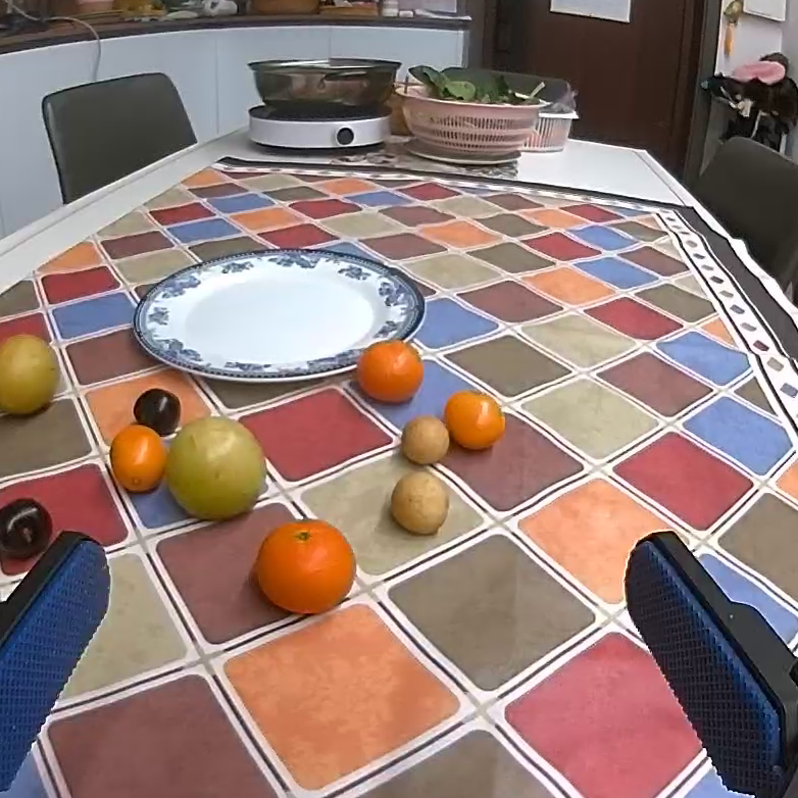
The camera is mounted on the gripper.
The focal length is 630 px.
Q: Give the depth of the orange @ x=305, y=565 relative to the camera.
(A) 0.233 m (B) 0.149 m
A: (A) 0.233 m
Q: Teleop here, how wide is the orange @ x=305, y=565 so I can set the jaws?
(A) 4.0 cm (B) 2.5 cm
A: (A) 4.0 cm
